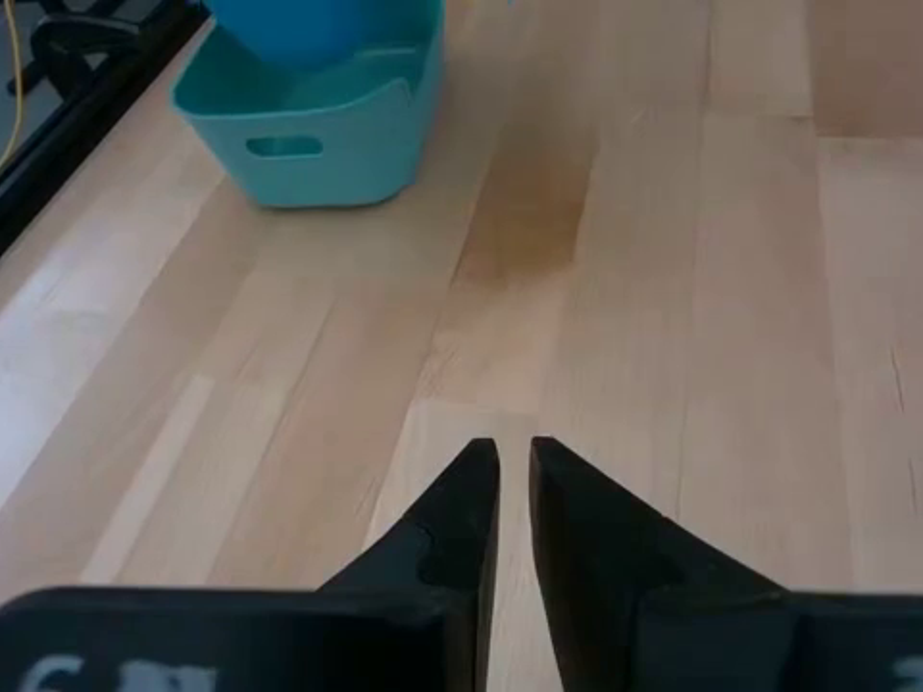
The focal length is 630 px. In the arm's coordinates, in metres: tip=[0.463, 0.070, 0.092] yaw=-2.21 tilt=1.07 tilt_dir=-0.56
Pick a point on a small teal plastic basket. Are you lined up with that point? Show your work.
Small teal plastic basket: pixel (312, 116)
Going straight down, the gripper lands at: (534, 622)
Offset right in the image ~ -0.066 m
Offset up in the image ~ 0.164 m
Image right, in the arm's axes = (cos(yaw), sin(yaw)) = (cos(-2.21), sin(-2.21)) = (-0.597, -0.803)
Image up, in the arm's axes = (-sin(yaw), cos(yaw)) = (0.803, -0.597)
Move = offset right * image right + offset up * image up = -0.066 * (-0.597, -0.803) + 0.164 * (0.803, -0.597) = (0.171, -0.045) m
Target = tip + move = (0.463, 0.070) + (0.171, -0.045) = (0.634, 0.025) m
Distance to move = sqrt(0.171**2 + (-0.045)**2) = 0.177 m
Lined up (within 0.02 m)? 0.177 >= 0.02, so no
